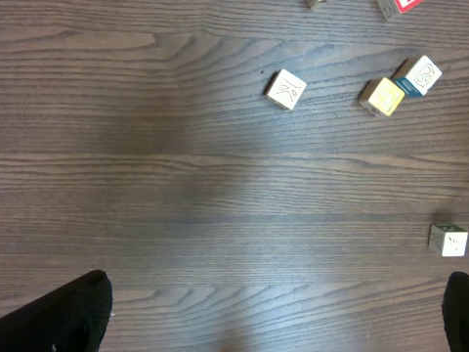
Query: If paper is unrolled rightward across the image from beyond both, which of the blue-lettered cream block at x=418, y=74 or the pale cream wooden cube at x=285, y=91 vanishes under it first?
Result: the pale cream wooden cube
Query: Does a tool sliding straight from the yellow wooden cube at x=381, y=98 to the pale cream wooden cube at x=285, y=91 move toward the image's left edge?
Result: yes
